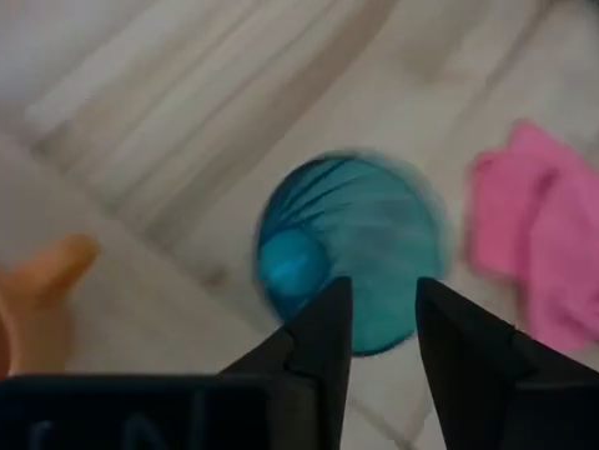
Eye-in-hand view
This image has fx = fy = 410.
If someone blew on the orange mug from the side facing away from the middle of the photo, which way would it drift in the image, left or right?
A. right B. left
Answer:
A
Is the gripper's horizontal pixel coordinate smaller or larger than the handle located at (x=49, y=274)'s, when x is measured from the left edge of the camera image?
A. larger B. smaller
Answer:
A
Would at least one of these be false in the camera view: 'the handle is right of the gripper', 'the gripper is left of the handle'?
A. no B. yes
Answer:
B
